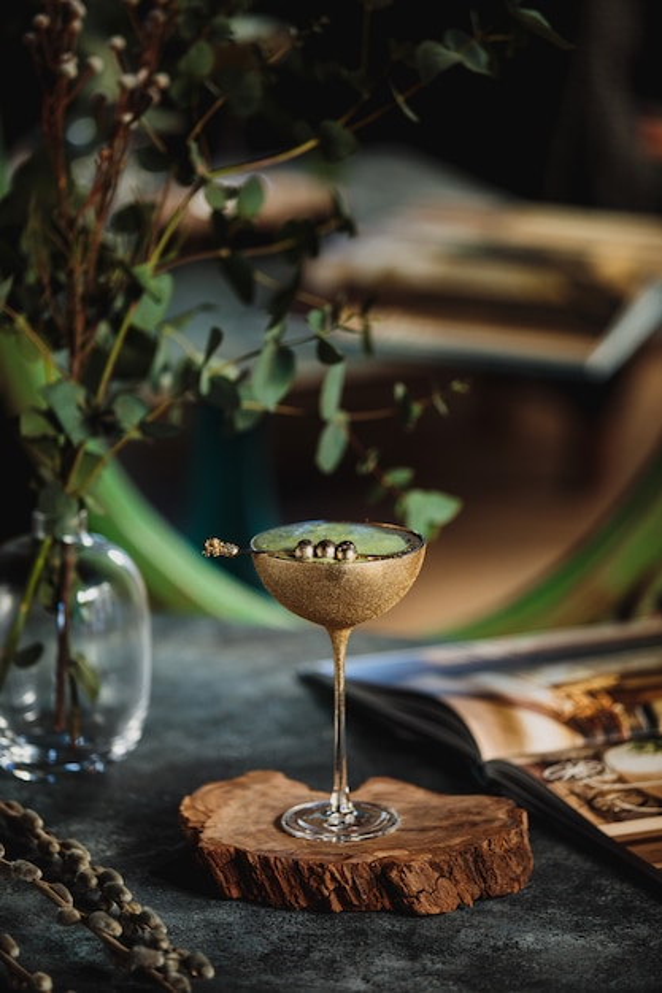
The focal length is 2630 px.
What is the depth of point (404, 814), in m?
1.41
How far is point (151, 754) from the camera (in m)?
1.58
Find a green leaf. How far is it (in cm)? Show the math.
Location: (273, 373)
Edge pixels: (265, 406), (281, 345)
Size in pixels = sqrt((281 - 265)**2 + (406 - 345)**2) = 63 px
Real size ~ 3.6 cm
Depth = focal length * real size / size in pixels = 2630 * 3.6 / 63 = 150.3 cm
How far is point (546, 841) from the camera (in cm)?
142.8
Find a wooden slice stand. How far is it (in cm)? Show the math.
Location: (361, 870)
Edge pixels: (186, 835), (532, 857)
Size in pixels = sqrt((532 - 186)**2 + (857 - 835)**2) = 347 px
Real size ~ 17.8 cm
Depth = focal length * real size / size in pixels = 2630 * 17.8 / 347 = 134.9 cm
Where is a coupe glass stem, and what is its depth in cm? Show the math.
Location: (340, 733)
Edge pixels: (340, 628), (340, 822)
Size in pixels = 822 - 628 = 194 px
Real size ~ 10.3 cm
Depth = focal length * real size / size in pixels = 2630 * 10.3 / 194 = 139.6 cm
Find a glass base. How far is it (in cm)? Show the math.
Location: (340, 822)
Edge pixels: (281, 822), (399, 822)
Size in pixels = 399 - 281 = 118 px
Real size ~ 6.2 cm
Depth = focal length * real size / size in pixels = 2630 * 6.2 / 118 = 138.2 cm
